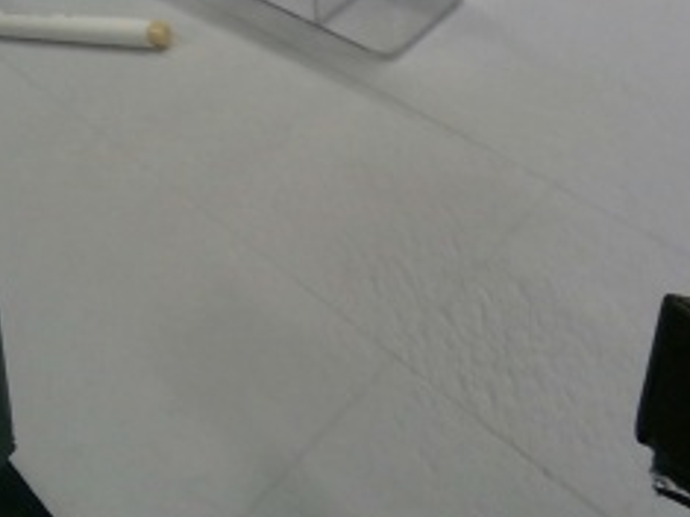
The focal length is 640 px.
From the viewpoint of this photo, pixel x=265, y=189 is 24.9 centimetres away.
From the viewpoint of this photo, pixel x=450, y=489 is 18.5 centimetres away.
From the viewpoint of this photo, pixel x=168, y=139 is 26.6 centimetres away.
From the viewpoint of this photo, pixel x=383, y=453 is 19.1 centimetres away.
